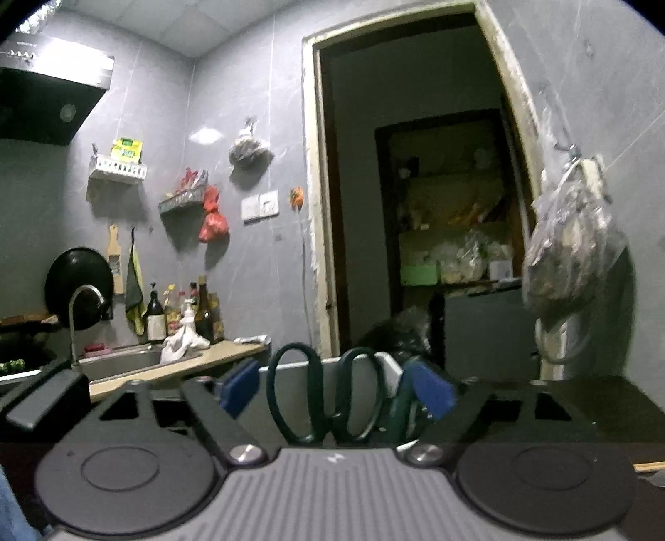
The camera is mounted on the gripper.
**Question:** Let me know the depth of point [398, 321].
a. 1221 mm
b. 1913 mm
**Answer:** b. 1913 mm

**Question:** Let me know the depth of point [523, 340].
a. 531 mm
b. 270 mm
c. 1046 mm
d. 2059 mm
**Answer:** c. 1046 mm

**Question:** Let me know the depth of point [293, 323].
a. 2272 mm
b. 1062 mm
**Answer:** b. 1062 mm

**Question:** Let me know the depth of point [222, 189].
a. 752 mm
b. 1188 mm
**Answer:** b. 1188 mm

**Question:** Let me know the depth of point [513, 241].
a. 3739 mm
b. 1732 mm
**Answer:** b. 1732 mm

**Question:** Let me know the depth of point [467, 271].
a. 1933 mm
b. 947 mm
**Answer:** a. 1933 mm

